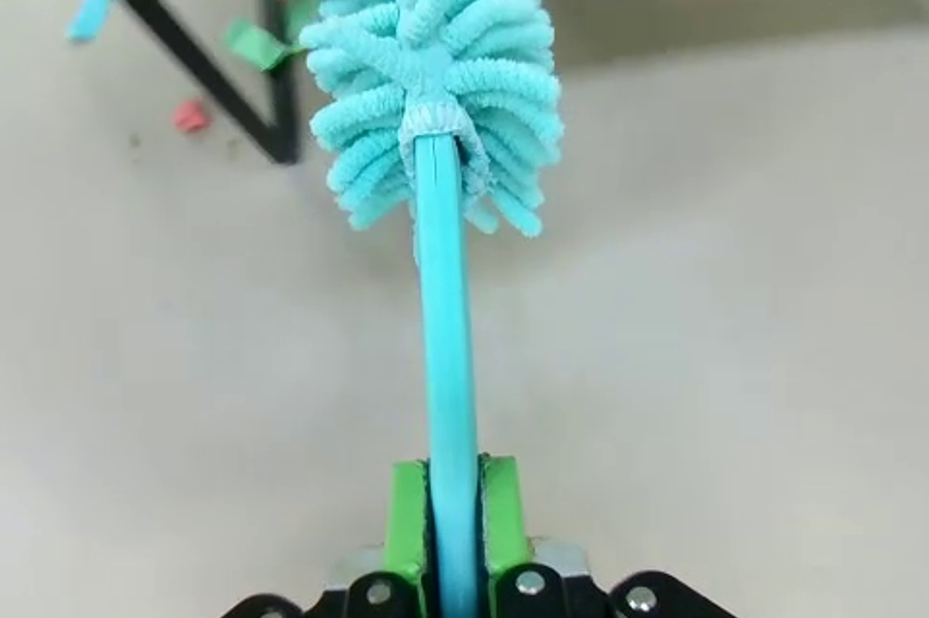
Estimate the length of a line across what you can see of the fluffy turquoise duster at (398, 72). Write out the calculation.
Actual size ≈ 5.5 cm
Edge pixels: (315, 80), (552, 58)
Size in pixels = √((552 − 315)² + (80 − 58)²) = 238 px
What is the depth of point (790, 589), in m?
0.267
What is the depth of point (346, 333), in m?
0.314
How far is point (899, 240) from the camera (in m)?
0.281
